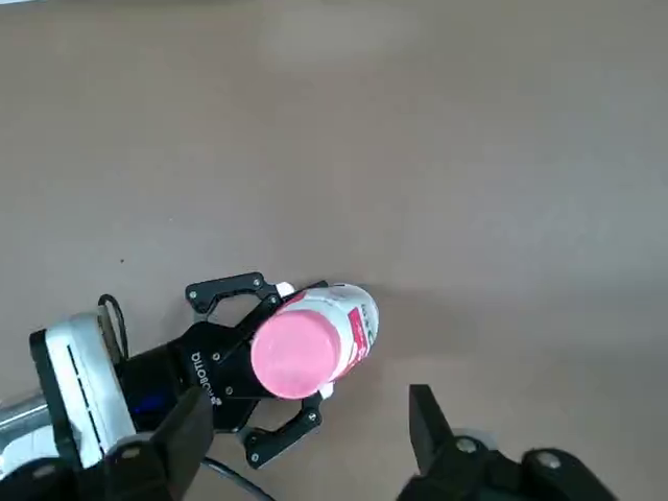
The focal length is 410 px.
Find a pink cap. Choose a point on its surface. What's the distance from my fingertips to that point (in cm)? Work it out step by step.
Where the fingertips would meet: pixel (313, 393), depth ≈ 15.6 cm
Pink cap: pixel (295, 350), depth ≈ 18.4 cm
Ahead = object depth − fingertip depth = 18.4 − 15.6 = 2.8 cm
Right of the fingertips ≈ -0.9 cm
Down from the fingertips ≈ -1.0 cm
Straight-line distance = √(ahead² + right² + down²) = √(2.8² + (-0.9)² + (-1.0)²) = 3.1 cm
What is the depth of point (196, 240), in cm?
41.0
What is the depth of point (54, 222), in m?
0.43
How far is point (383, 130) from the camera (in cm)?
39.3
